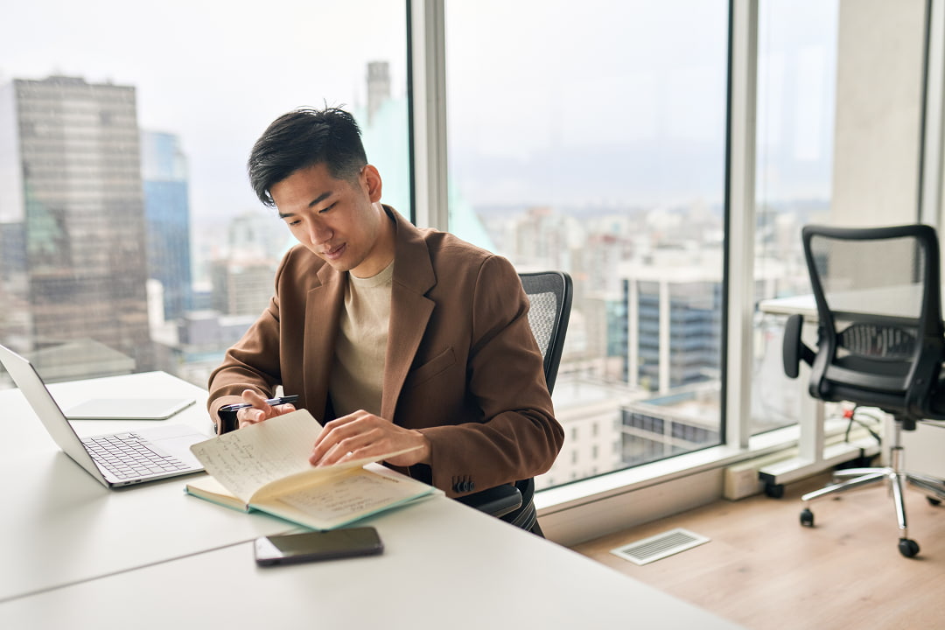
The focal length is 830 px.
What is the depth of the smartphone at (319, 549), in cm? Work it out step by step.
Edges: (253, 553), (381, 539)
Real size parallel to the image plane: about 15.0 cm
Size in the image = sqrt((381 - 253)^2 + (553 - 539)^2) = 129 px
Distance from the camera = focal length * real size / size in the image = 830 * 15.0 / 129 = 96.5 cm
